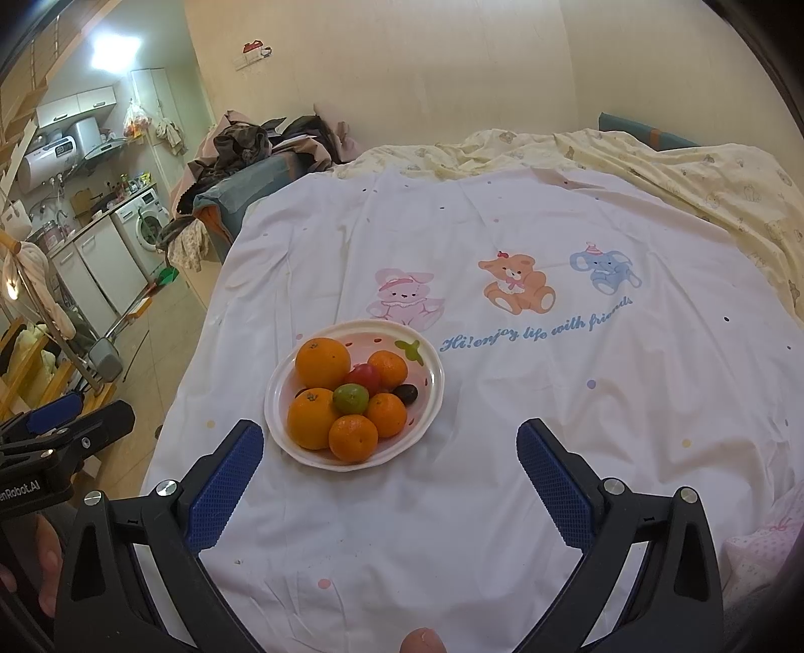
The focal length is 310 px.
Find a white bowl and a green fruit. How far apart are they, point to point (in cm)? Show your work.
White bowl: at (364, 336), depth ≈ 38.9 cm
Green fruit: at (350, 398), depth ≈ 27.1 cm
Offset in the image plane ≈ 5.4 cm
Depth offset = 38.9 - 27.1 = 11.8 cm
Total distance = sqrt(offset in the image plane^2 + depth offset^2) = sqrt(5.4^2 + 11.8^2) = 13.0 cm
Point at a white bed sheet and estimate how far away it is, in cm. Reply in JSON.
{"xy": [481, 576], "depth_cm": 16.0}
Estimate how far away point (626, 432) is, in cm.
22.0
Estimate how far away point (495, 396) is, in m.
0.284
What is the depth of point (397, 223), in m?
0.610
